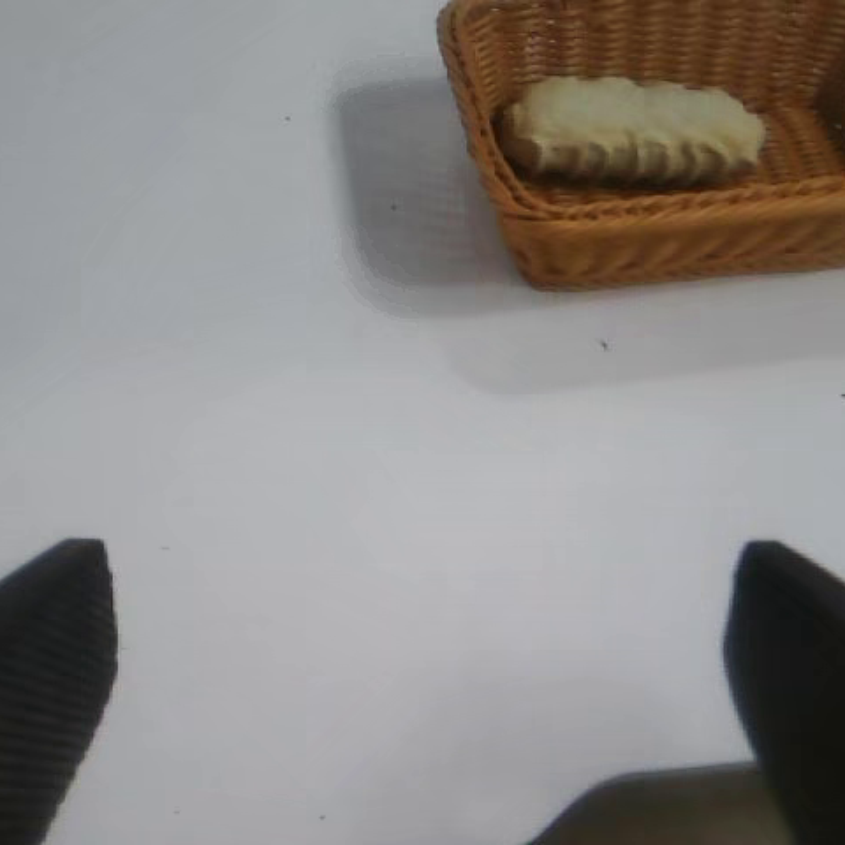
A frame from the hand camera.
1. How wide does the bread measure (millimetres)? Number only.
54
2. What's the depth to the basket (millimetres)? Number only.
408
3. What would the bread measure tip to tip (millimetres)? Number only.
131
